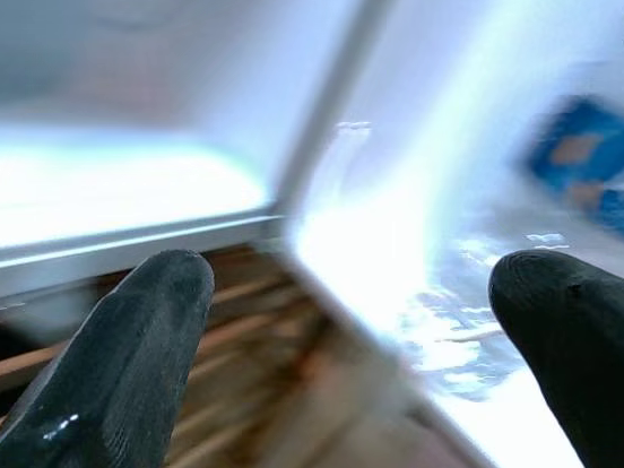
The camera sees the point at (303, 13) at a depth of 34 cm.
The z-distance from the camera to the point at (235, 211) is 36 cm.
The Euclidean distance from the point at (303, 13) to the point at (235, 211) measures 16 cm.
